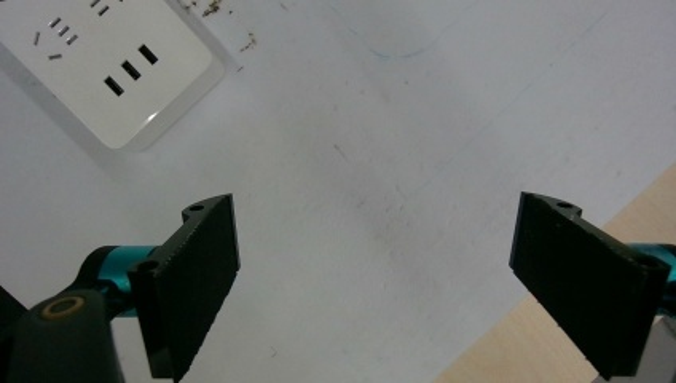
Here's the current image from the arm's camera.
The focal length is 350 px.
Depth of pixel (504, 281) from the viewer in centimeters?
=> 25.9 centimeters.
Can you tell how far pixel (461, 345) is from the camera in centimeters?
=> 26.1 centimeters.
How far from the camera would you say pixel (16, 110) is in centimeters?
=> 22.9 centimeters.
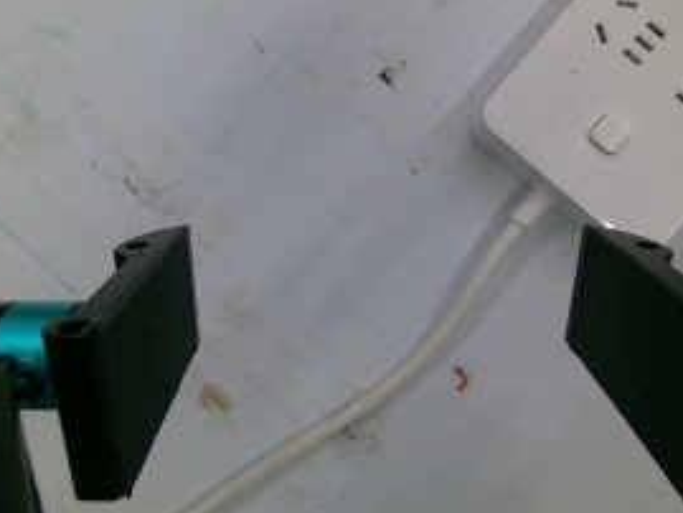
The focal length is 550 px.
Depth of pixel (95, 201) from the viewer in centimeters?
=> 25.4 centimeters.
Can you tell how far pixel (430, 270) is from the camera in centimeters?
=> 24.3 centimeters.
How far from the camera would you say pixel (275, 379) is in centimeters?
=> 25.0 centimeters.
